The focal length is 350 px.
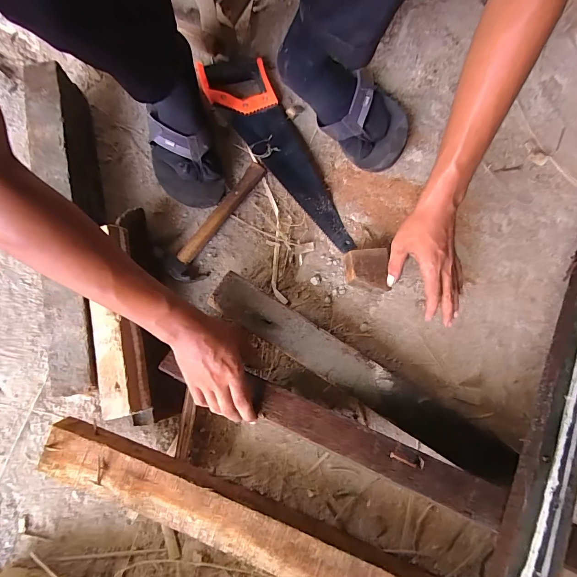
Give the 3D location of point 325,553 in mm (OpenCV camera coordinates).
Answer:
(47, 331, 431)

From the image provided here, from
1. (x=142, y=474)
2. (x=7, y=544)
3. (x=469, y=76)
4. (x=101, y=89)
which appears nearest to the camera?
(x=469, y=76)

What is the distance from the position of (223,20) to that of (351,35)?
0.289 metres

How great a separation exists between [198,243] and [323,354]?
275 millimetres

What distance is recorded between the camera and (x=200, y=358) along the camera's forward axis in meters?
0.440

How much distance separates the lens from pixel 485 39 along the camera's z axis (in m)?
0.370

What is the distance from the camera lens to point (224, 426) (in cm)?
53.4

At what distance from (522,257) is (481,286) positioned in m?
0.089

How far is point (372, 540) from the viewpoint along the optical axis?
485mm

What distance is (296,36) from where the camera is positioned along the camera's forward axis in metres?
0.503

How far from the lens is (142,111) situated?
25.42 inches

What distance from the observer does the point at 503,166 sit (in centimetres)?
60.2

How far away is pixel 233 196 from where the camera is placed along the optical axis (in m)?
0.597

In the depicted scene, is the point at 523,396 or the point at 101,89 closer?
the point at 523,396

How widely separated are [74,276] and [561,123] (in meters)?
0.813

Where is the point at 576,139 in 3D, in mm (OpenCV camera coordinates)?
(513, -266, 615)

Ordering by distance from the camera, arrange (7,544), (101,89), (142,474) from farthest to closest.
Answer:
(101,89) → (7,544) → (142,474)

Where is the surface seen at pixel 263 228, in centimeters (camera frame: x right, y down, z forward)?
(-4.4, -10.5, 60.4)

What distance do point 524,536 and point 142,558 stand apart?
1.618 ft

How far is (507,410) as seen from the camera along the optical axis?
1.706 ft

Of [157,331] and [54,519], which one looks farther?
[54,519]

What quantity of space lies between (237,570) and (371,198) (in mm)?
588

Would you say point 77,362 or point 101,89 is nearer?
point 77,362
